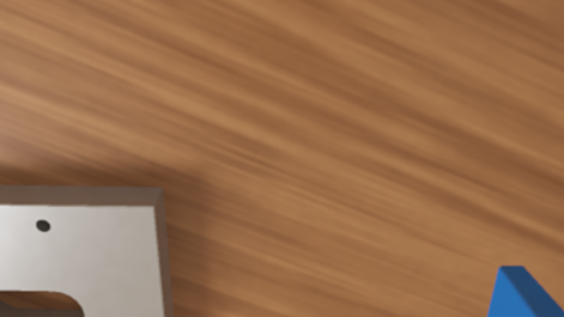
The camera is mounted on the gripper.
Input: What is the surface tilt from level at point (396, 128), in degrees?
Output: 0
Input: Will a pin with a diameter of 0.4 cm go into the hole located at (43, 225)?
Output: Yes
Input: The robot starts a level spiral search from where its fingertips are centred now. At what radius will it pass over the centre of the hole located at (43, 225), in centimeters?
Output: 8.2
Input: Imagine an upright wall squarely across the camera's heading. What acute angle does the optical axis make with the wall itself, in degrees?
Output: 24
